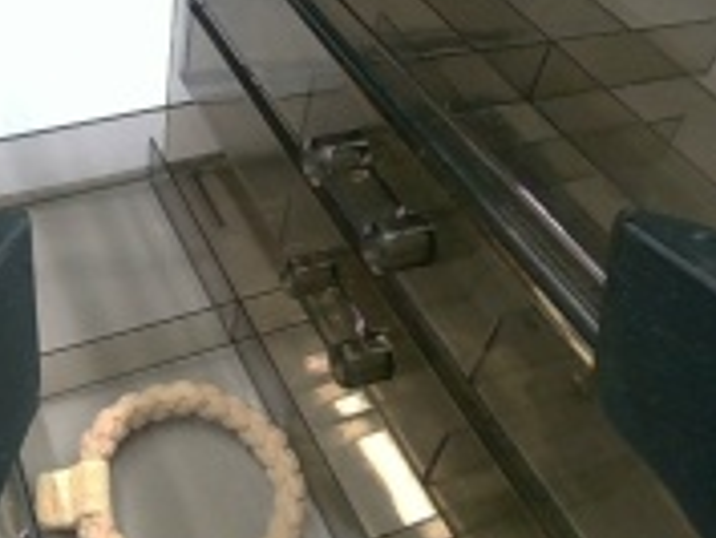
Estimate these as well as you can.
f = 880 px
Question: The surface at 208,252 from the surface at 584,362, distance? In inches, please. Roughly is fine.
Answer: About 6 in

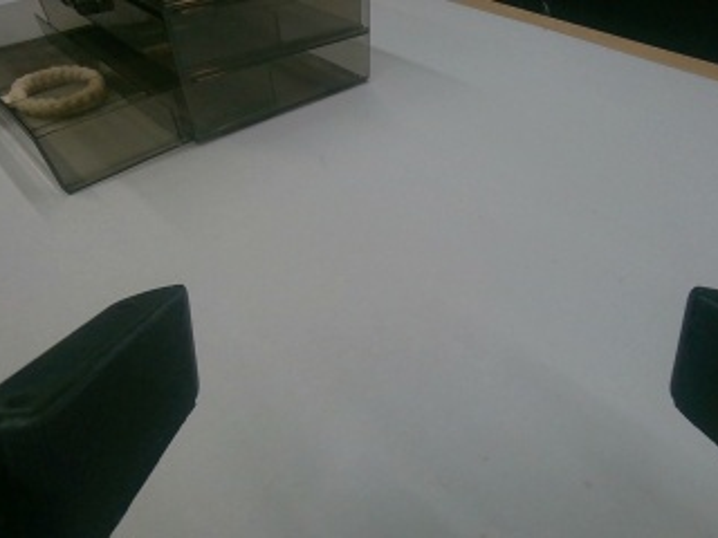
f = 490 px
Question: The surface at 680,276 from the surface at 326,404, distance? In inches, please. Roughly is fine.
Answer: About 6 in

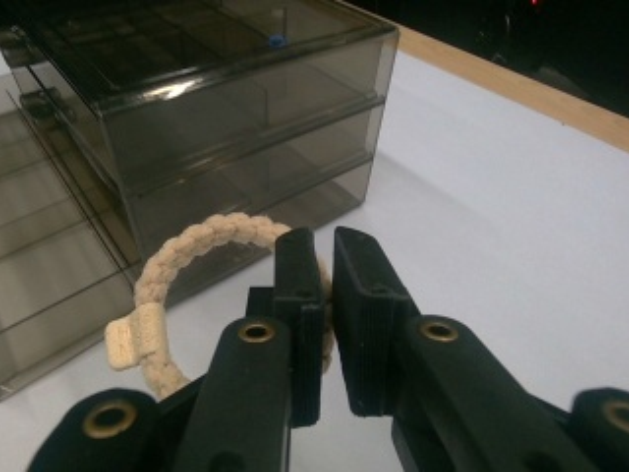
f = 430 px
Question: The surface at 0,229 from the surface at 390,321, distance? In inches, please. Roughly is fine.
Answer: About 9 in

